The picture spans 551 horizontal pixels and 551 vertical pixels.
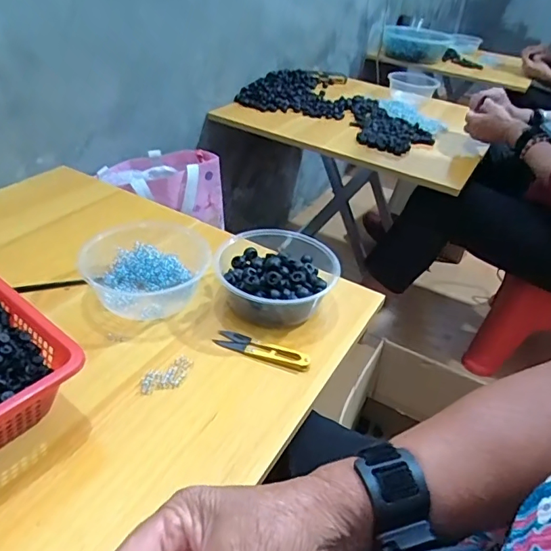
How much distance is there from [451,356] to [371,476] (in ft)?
3.687

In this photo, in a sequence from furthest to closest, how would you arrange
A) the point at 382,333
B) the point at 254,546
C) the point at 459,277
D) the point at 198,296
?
the point at 459,277, the point at 382,333, the point at 198,296, the point at 254,546

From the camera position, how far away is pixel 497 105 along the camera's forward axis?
1.000 metres

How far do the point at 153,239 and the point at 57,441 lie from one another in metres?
0.266

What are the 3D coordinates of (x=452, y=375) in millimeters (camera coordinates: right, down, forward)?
(327, 184, 892)

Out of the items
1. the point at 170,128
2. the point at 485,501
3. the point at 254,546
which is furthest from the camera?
the point at 170,128

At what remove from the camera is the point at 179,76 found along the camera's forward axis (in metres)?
1.003

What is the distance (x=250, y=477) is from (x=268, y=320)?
0.595ft

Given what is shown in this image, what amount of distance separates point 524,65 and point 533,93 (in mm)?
132

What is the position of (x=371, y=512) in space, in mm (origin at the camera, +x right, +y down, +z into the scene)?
(53, 131, 267)

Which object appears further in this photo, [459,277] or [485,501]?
[459,277]

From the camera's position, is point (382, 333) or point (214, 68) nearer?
point (214, 68)

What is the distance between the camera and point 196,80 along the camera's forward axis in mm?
1048

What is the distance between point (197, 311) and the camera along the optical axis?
0.562m

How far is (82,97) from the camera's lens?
0.825 meters

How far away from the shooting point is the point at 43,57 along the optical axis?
734mm

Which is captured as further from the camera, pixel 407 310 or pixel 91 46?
pixel 407 310

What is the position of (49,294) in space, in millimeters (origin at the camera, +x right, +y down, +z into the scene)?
(-257, 21, 550)

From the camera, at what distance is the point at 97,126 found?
86.7 cm

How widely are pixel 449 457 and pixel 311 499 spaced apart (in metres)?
0.089

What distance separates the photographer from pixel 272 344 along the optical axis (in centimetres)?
52.1

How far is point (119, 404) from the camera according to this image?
1.478 feet

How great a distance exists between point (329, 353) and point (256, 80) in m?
0.867
